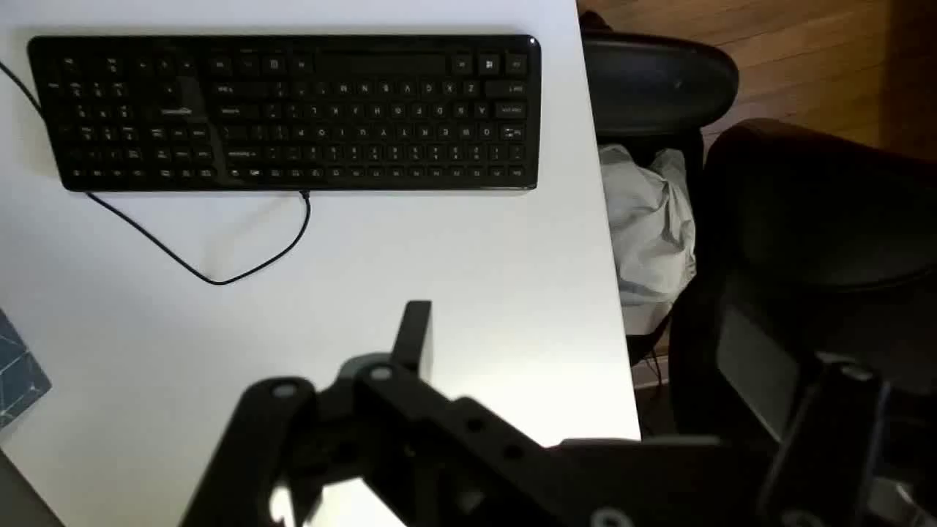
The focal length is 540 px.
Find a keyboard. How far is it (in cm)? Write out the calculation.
Location: (180, 112)
Edge pixels: (44, 114), (539, 111)
Size in pixels = sqrt((539 - 44)**2 + (114 - 111)**2) = 495 px
Real size ~ 44.7 cm
Depth = focal length * real size / size in pixels = 540 * 44.7 / 495 = 48.8 cm
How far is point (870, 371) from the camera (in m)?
0.12
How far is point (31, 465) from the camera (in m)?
0.69
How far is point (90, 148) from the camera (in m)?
0.49
